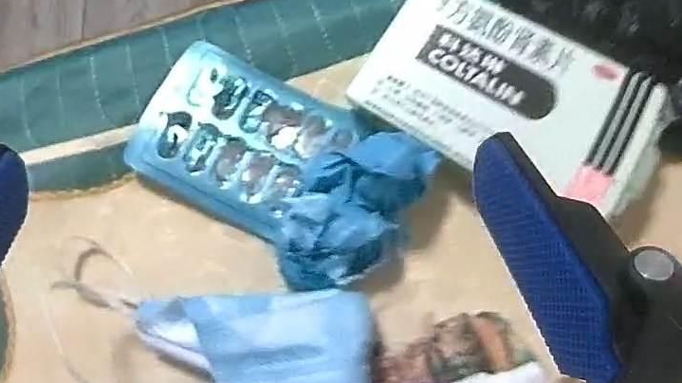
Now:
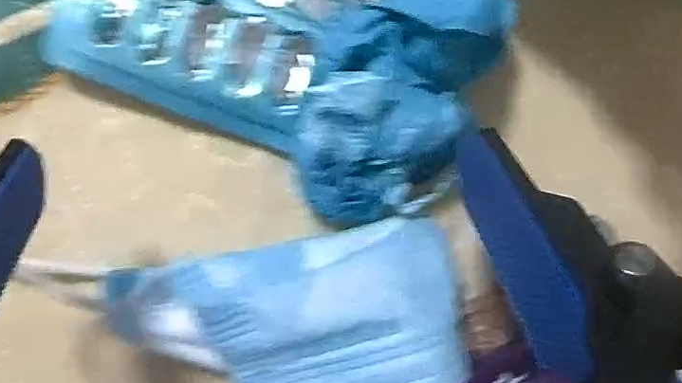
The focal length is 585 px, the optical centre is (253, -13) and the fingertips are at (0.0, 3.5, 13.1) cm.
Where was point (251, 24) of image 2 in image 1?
[262, 156]
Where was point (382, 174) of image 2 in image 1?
[328, 259]
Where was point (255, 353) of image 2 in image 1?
[228, 357]
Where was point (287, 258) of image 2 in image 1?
[258, 302]
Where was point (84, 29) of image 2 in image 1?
[151, 146]
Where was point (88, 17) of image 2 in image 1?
[155, 139]
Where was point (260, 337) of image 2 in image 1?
[232, 346]
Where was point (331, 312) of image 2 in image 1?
[279, 337]
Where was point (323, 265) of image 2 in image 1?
[279, 308]
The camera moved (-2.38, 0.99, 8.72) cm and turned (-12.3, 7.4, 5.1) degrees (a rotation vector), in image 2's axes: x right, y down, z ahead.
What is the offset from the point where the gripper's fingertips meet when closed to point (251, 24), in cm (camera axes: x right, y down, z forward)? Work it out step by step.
Same point in image 1: (262, 156)
Lens distortion: small
With the camera's turn undone = (262, 156) rotated by (12.3, -7.4, -5.1) degrees = (196, 28)
Shift in x = 196 − 251 = -55 px
Pixels from centre = 196 − 253 = -57 px
Depth = (focal length × move right − pixels from centre × move ahead) ÷ shift = (585 × (-2.38) − (-57) × 8.72) ÷ (-55) = (-1392.3 − (-497.04)) ÷ (-55) = -895.26 ÷ (-55) = 16.3 cm
Right of the camera = (x − centre x) × depth ÷ focal length = (251 − 253) × 16.3 ÷ 585 = -0.1 cm
Down from the camera = (y − centre y) × depth ÷ focal length = (24 − (-13)) × 16.3 ÷ 585 = 1.0 cm
Offset = (right, down, depth) − fingertips = (-0.1, 1.0, 16.3) − (0.0, 3.5, 13.1) = (-0.1, -2.5, 3.2) cm
Between the fingers? no
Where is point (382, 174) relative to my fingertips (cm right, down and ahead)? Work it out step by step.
Same point in image 1: (328, 259)
Lens distortion: large, but it mostly cancels out here
With the camera's turn undone = (328, 259) rotated by (12.3, -7.4, -5.1) degrees = (266, 113)
Shift in x = 266 − 382 = -116 px
Pixels from centre = 266 − 253 = 13 px
Depth = (focal length × move right − pixels from centre × move ahead) ÷ shift = (585 × (-2.38) − 13 × 8.72) ÷ (-116) = (-1392.3 − 113.36) ÷ (-116) = -1505.66 ÷ (-116) = 13.0 cm
Right of the camera ≈ 3.0 cm
Down from the camera ≈ 4.4 cm
Offset = (right, down, depth) − fingertips = (3.0, 4.4, 13.0) − (0.0, 3.5, 13.1) = (3.0, 0.9, -0.1) cm
Between the fingers? maybe
